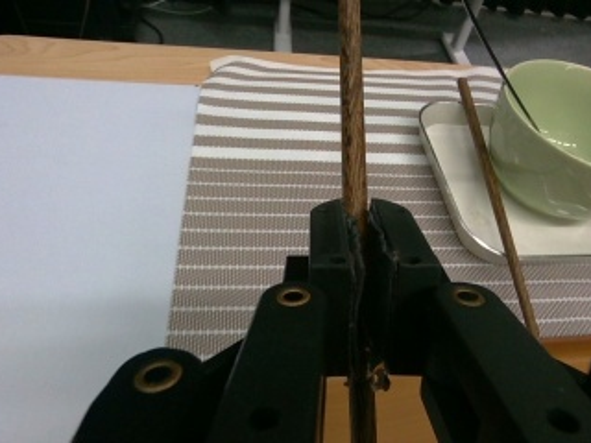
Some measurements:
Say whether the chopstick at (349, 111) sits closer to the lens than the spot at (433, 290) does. no
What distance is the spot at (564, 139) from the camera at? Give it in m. about 0.294 m
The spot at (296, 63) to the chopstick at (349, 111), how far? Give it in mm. about 320 mm
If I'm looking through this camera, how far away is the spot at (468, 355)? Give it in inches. about 2.2 in
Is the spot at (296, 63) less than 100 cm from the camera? yes
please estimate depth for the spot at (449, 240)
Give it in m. about 0.250 m
